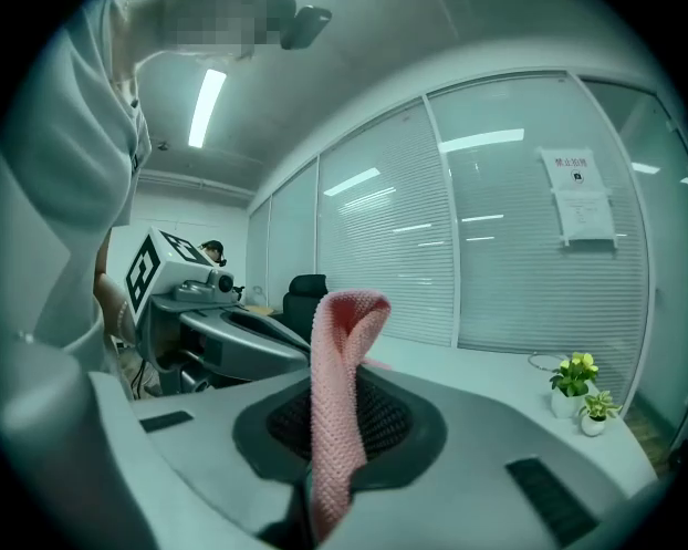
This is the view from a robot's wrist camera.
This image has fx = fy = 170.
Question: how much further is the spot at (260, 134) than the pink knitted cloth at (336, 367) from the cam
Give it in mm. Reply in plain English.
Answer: Roughly 1802 mm farther from the camera.

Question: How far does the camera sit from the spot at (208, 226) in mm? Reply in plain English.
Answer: The depth is 2351 mm.

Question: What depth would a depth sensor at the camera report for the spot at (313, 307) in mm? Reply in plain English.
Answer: Close to 1194 mm.

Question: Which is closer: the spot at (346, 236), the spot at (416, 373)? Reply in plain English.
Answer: The spot at (416, 373) is in front.

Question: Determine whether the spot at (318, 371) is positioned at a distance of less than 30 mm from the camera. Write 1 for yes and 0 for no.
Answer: 0

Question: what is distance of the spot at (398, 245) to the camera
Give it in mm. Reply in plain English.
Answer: It's roughly 923 mm from the lens.

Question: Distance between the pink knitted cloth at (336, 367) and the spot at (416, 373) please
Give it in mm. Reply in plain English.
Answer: I'd say 575 mm.

